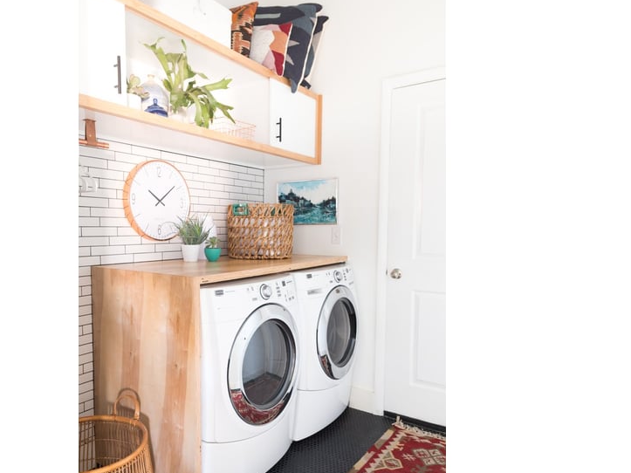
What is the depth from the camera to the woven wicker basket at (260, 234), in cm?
233.8
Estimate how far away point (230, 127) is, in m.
2.369
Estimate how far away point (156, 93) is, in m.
1.844
